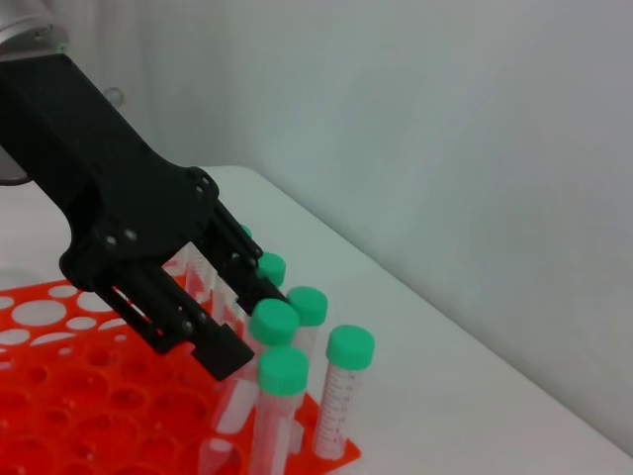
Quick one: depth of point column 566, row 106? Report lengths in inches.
I'd estimate 15.7 inches.
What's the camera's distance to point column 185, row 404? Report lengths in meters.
I'd say 0.317 meters.
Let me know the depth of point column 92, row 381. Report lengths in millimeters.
I'd estimate 319 millimeters.
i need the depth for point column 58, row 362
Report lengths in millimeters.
That's 324 millimeters.
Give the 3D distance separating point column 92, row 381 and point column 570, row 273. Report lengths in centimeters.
~31.3 centimeters
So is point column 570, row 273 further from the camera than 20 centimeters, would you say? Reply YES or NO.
YES.
